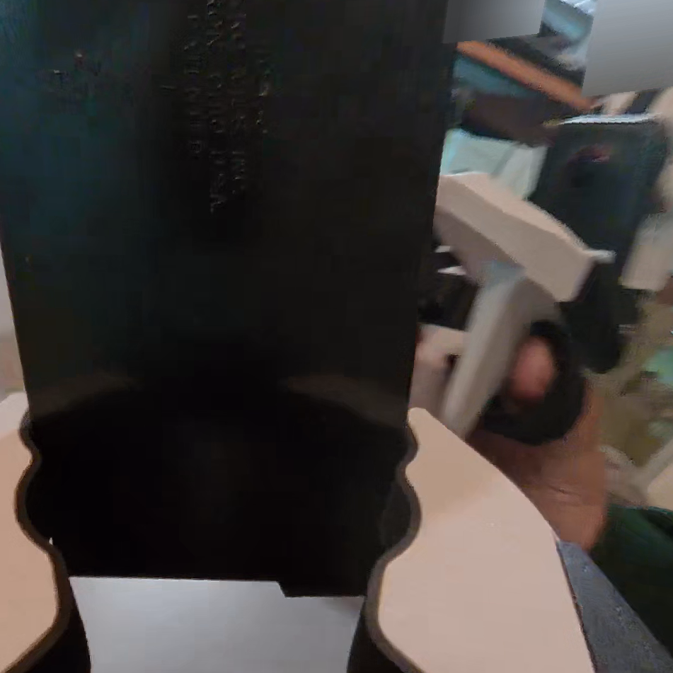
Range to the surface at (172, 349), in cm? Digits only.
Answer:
9.7
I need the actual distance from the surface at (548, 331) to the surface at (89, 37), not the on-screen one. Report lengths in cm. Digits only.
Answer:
13.8
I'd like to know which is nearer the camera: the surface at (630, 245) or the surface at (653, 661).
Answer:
surface at (653, 661)
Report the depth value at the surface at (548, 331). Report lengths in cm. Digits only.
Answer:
17.8
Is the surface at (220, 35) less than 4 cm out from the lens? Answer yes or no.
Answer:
no
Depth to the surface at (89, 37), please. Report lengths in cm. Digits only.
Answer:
8.4
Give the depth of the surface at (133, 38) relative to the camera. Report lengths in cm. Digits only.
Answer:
8.6
